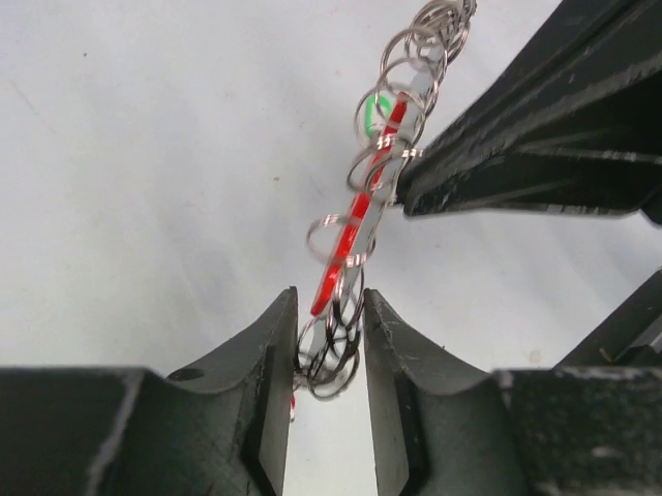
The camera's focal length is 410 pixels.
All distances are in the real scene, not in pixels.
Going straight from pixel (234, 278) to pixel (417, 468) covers 24.3 centimeters.
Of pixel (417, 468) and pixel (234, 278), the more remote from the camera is pixel (234, 278).
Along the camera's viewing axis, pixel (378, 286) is 31.5 centimeters out.
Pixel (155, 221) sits 28.7 centimeters from the camera.
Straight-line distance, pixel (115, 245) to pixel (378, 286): 19.0 centimeters.
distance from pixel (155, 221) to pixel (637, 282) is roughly 44.2 centimeters
